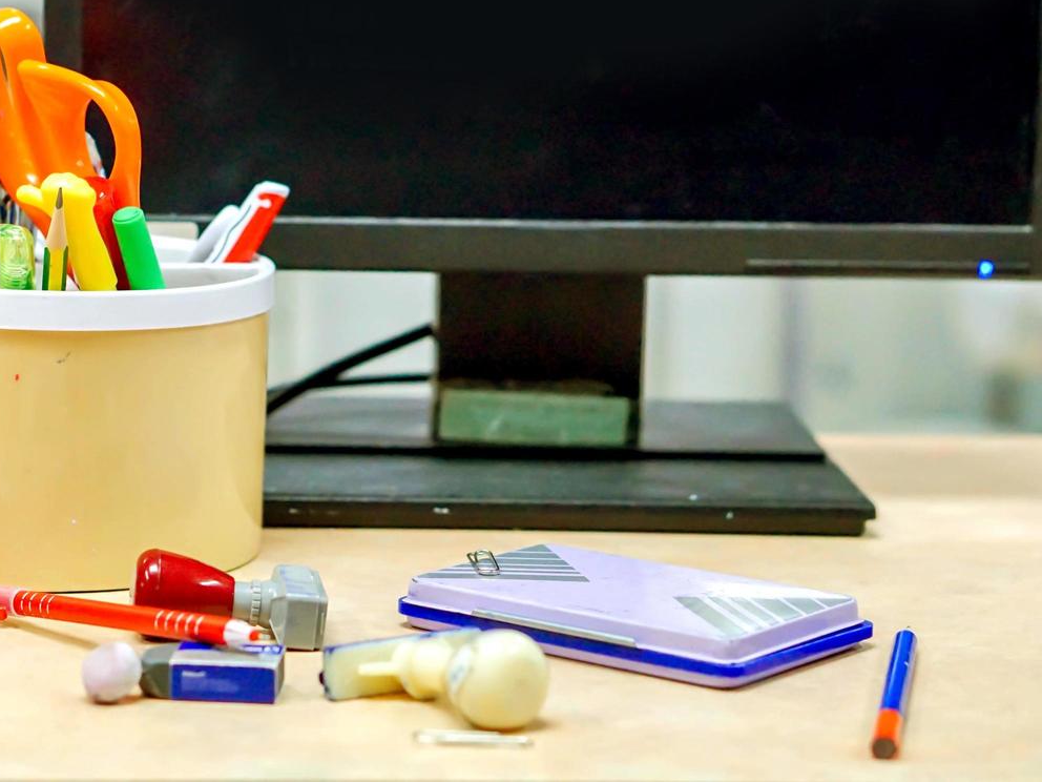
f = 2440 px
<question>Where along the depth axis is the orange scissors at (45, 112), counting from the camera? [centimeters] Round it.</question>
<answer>Around 95 cm.</answer>
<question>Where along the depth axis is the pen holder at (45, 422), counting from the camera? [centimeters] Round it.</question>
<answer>Around 89 cm.</answer>
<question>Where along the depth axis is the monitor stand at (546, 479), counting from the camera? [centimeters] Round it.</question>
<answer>Around 105 cm.</answer>
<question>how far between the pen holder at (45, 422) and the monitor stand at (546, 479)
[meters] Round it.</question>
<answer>About 0.26 m apart.</answer>
